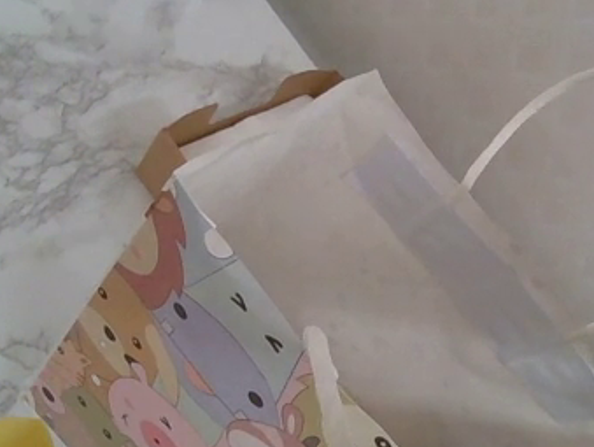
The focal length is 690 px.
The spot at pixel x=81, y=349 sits 11.0 inches from the camera.
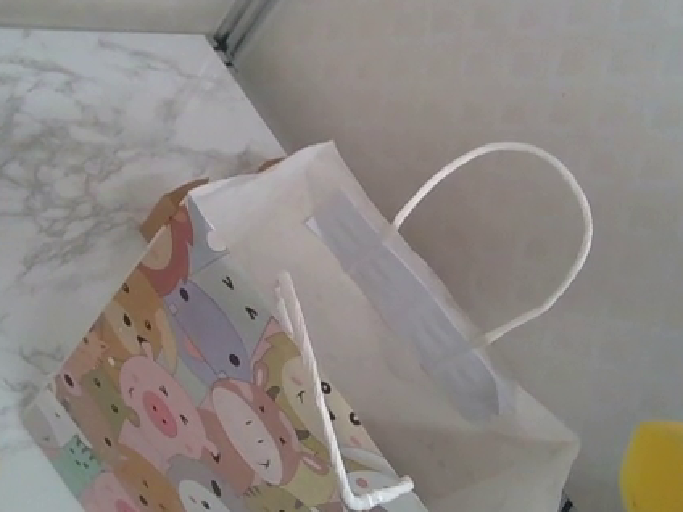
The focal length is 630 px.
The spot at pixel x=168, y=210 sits 21.5 inches from the camera.
